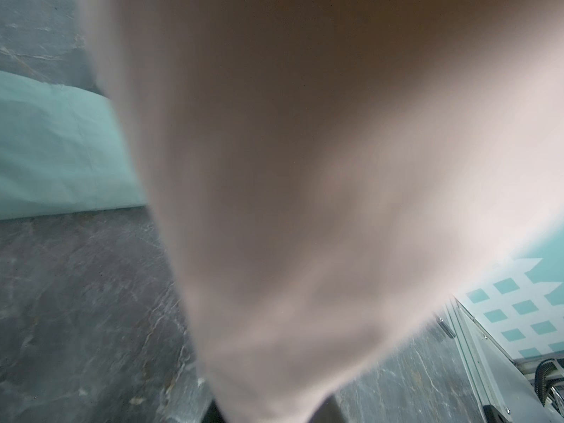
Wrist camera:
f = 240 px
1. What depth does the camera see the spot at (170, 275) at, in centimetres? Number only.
13.9
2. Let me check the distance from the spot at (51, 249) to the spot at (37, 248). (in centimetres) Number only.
0.5
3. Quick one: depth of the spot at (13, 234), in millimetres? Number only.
101
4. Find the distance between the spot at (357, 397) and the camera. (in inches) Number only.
7.4
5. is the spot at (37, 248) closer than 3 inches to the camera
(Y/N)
N
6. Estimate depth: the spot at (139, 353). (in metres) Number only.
0.110
